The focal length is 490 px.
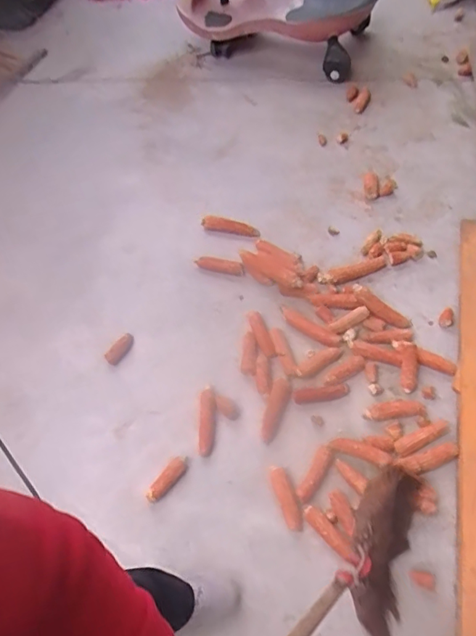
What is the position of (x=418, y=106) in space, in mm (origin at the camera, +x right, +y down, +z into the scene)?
(649, -761, 1795)

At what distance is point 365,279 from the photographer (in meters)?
1.397

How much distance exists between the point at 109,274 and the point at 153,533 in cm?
77.1

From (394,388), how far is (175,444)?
21.97 inches

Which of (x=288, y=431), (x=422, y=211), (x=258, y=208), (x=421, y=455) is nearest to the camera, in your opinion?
(x=421, y=455)

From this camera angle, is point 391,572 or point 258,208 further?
point 258,208

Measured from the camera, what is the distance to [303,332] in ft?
4.378

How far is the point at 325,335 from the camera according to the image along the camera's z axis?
130.5 centimetres

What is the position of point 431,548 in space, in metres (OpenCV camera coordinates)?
(0.410, 0.486, 1.040)

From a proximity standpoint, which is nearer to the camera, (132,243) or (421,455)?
(421,455)

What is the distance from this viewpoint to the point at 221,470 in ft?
4.013

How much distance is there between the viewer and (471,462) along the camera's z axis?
968 millimetres

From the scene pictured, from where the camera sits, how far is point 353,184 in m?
1.715

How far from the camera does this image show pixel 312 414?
1.232m

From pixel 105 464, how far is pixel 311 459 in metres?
0.504

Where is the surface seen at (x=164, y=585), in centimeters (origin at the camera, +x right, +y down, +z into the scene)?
(-14.6, 53.0, 96.9)

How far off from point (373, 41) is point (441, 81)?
42.4 cm

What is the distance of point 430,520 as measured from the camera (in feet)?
3.491

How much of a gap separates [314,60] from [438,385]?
1.347m

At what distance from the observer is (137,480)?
3.863 ft

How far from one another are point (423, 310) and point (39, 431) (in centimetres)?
104.8

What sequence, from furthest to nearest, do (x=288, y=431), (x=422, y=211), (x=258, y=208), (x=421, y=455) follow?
(x=258, y=208) → (x=422, y=211) → (x=288, y=431) → (x=421, y=455)

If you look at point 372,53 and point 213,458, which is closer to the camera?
point 213,458
